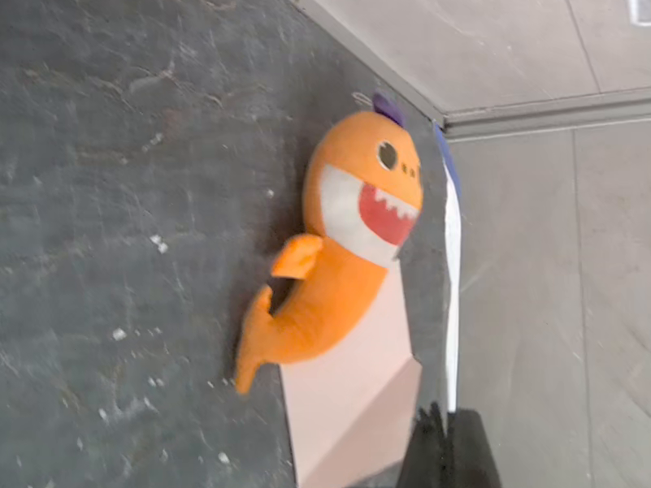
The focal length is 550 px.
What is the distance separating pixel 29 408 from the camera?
0.318 metres

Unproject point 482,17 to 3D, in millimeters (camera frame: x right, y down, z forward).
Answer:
(166, -225, 535)

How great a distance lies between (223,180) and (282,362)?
13.3 centimetres

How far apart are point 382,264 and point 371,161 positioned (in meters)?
0.081

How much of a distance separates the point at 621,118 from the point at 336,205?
0.501 metres

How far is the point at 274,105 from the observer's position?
0.461 m

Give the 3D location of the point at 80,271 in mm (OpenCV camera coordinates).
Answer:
(-125, 10, 335)

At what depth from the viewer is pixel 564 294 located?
2.423 feet

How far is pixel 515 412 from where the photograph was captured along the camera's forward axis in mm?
765

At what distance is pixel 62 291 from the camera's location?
1.078 feet

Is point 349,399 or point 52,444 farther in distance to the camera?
point 349,399

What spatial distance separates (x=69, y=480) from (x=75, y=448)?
14 millimetres

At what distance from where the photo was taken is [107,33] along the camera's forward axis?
1.117ft

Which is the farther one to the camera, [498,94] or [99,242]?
[498,94]

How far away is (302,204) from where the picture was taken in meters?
0.491

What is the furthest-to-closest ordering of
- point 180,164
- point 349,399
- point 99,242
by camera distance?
point 349,399
point 180,164
point 99,242

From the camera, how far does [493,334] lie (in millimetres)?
793
